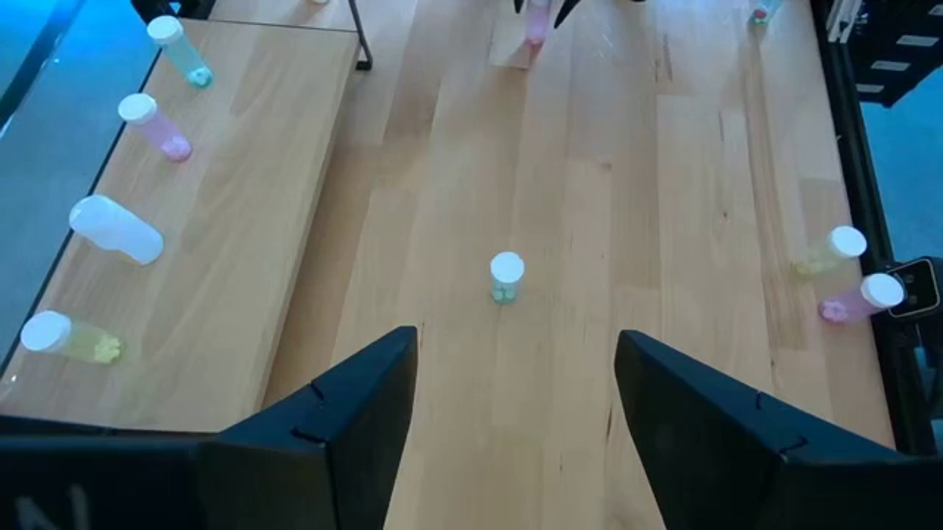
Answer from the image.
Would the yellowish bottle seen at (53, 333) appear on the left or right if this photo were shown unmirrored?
Left.

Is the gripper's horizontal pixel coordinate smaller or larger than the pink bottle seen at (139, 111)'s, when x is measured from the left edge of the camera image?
Larger.

